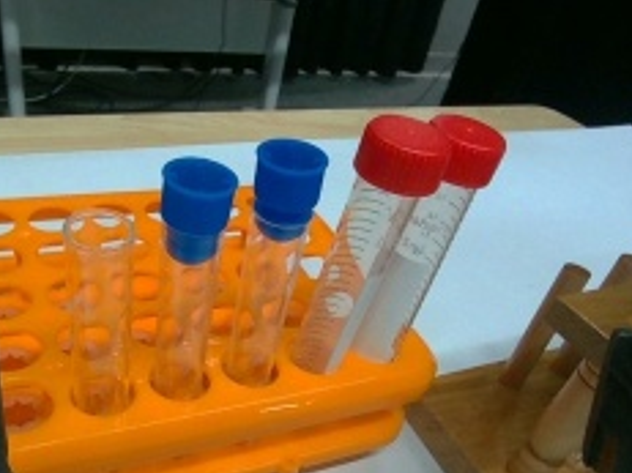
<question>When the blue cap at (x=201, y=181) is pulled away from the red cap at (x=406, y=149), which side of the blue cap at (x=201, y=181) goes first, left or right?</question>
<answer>Left.</answer>
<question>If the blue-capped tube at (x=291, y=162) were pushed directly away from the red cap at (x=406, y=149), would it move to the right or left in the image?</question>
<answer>Left.</answer>
